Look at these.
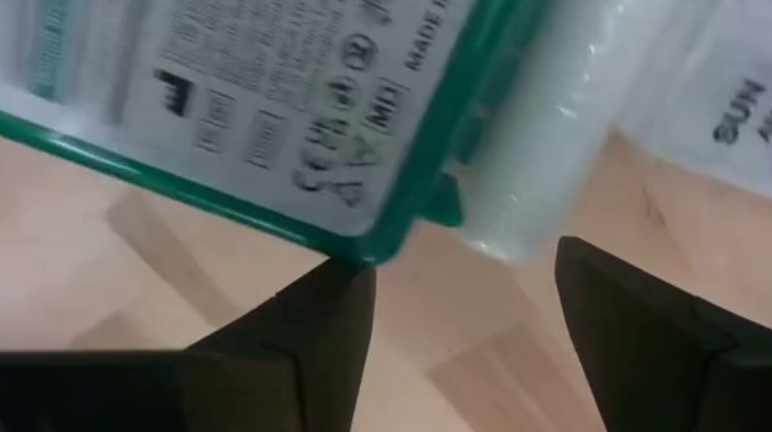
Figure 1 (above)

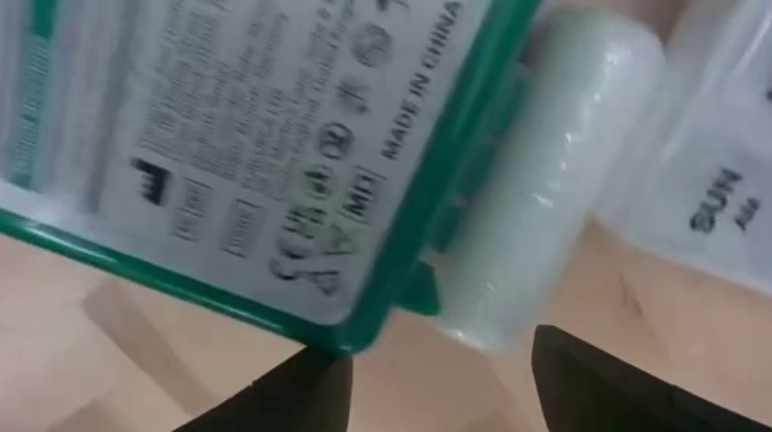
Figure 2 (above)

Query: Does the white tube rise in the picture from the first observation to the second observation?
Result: No.
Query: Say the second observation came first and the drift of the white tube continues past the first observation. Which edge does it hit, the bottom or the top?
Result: The top.
